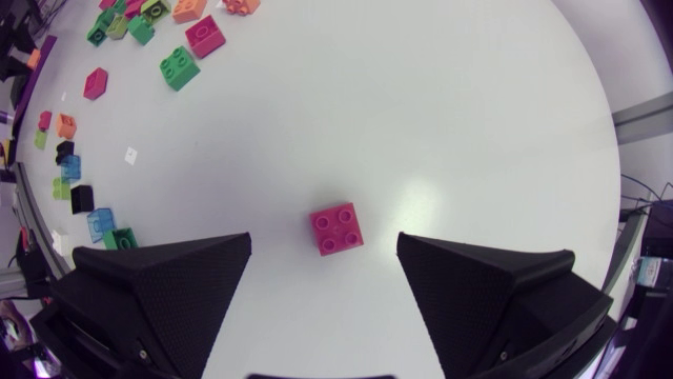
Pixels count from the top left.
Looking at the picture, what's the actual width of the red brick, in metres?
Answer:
0.031 m
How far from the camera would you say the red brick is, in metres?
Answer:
0.163 m
